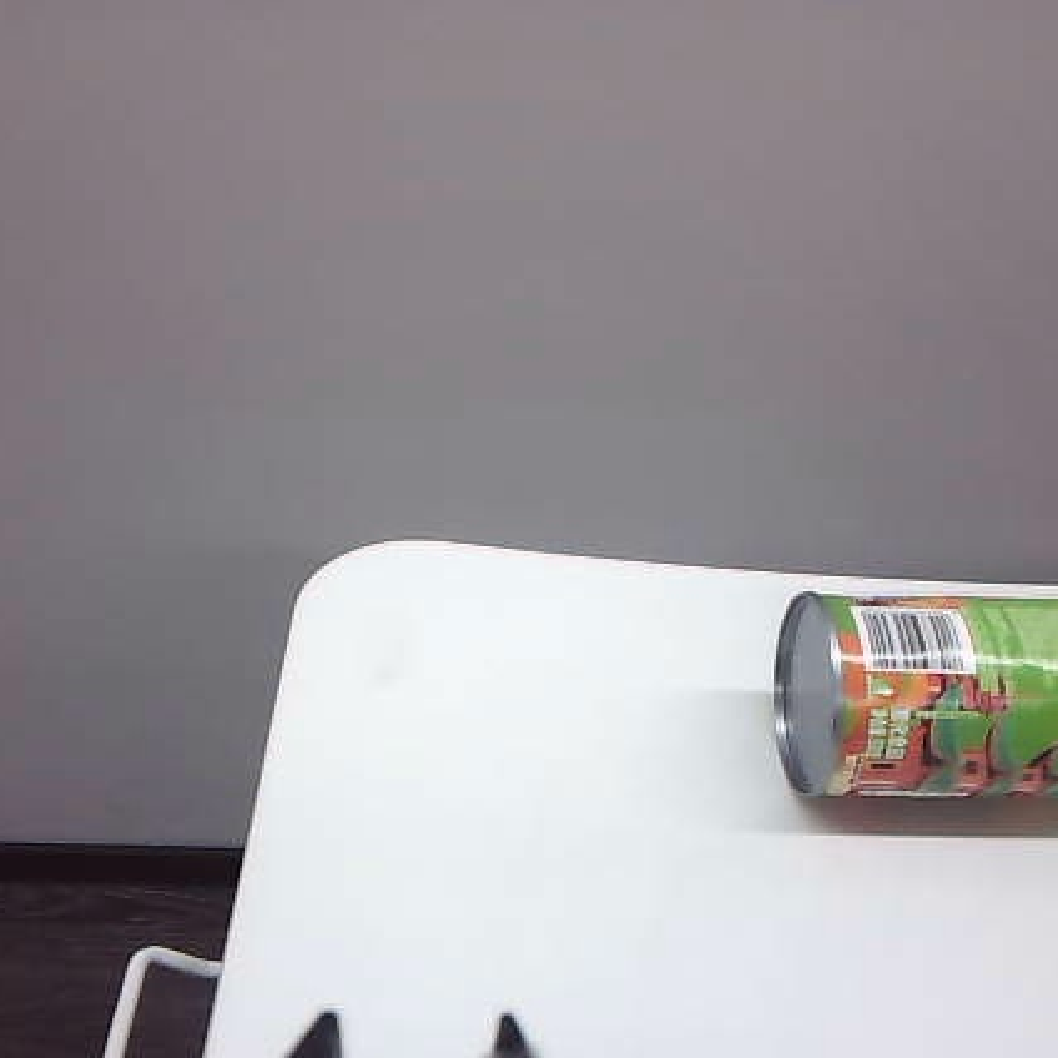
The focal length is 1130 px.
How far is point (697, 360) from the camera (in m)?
0.793
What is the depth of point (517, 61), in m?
0.661
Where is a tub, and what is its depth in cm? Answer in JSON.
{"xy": [1054, 699], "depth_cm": 33.7}
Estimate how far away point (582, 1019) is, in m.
0.317
